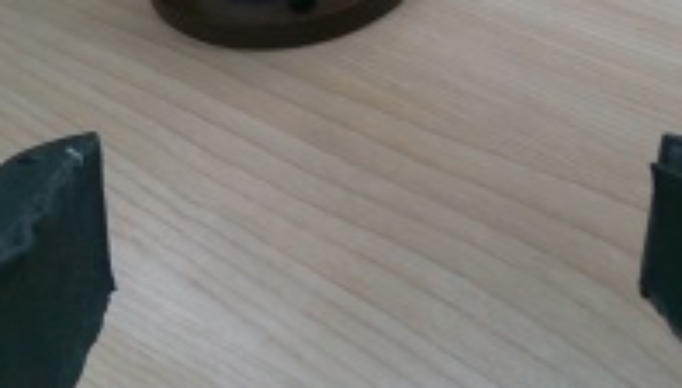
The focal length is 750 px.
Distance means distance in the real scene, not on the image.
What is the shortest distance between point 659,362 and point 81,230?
0.13 meters

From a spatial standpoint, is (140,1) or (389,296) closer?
(389,296)

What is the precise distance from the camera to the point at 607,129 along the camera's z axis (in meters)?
0.21

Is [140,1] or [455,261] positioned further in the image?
[140,1]

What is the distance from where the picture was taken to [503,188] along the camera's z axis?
0.666 ft

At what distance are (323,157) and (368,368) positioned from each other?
0.07 meters

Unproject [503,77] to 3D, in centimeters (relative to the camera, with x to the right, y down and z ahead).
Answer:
(5.0, -3.6, 23.1)

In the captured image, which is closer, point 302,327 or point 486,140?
point 302,327

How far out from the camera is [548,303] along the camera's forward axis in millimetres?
180

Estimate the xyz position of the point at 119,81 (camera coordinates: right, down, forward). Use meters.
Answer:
(-0.075, -0.038, 0.248)

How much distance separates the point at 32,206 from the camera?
0.260ft

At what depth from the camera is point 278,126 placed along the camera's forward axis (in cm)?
22.7

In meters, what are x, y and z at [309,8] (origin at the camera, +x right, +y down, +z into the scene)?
(-0.010, -0.059, 0.236)

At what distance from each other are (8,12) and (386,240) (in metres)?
0.18

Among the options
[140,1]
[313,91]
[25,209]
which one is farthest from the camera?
[140,1]

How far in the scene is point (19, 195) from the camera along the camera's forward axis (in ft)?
0.27

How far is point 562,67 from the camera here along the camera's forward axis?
0.23 m

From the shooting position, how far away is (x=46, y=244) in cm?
8.0

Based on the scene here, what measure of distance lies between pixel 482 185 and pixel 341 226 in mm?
40

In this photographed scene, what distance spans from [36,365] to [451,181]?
144 millimetres

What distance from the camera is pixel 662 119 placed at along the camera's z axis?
21.4 cm

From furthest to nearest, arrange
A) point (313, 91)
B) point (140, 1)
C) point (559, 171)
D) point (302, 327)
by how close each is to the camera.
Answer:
point (140, 1) > point (313, 91) > point (559, 171) > point (302, 327)

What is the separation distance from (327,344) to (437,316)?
1.05 inches
